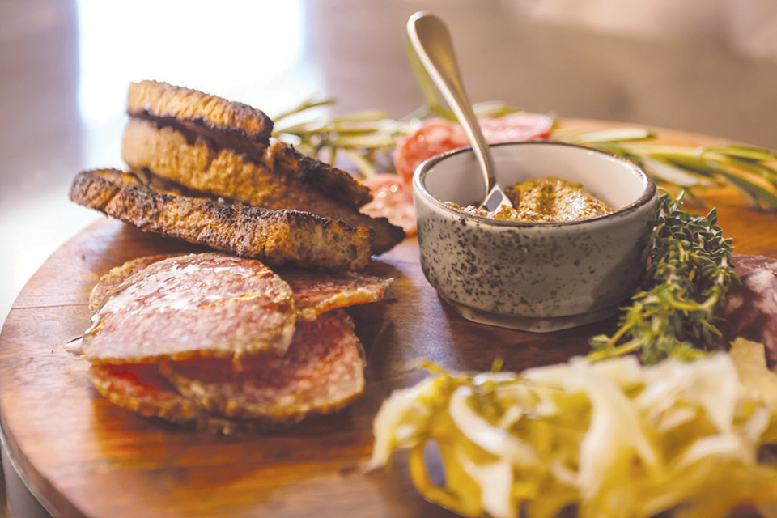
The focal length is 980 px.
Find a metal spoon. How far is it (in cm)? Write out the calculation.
Pixel: (454, 92)
Endpoints: (418, 11), (501, 205)
Apparent size = sqrt((501 - 418)^2 + (205 - 11)^2) = 211 px
Actual size ≈ 7.9 cm
Distance = focal length * actual size / apparent size = 980 * 7.9 / 211 = 36.7 cm
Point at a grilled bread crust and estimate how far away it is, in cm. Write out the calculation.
Pixel: (225, 222)
Endpoints: (72, 188), (368, 256)
Apparent size = sqrt((368 - 72)^2 + (256 - 188)^2) = 304 px
Actual size ≈ 9.6 cm
Distance = focal length * actual size / apparent size = 980 * 9.6 / 304 = 30.9 cm
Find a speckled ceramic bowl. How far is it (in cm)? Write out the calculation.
Pixel: (534, 251)
Endpoints: (418, 234), (646, 241)
Apparent size = sqrt((646 - 418)^2 + (241 - 234)^2) = 228 px
Actual size ≈ 6.8 cm
Distance = focal length * actual size / apparent size = 980 * 6.8 / 228 = 29.2 cm
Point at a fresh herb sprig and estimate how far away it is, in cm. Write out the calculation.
Pixel: (674, 290)
Endpoints: (643, 361), (713, 209)
Apparent size = sqrt((713 - 643)^2 + (361 - 209)^2) = 167 px
Actual size ≈ 4.6 cm
Distance = focal length * actual size / apparent size = 980 * 4.6 / 167 = 27.0 cm
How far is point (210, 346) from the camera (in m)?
0.256
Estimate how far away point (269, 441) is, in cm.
25.8
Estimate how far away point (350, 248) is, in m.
0.309
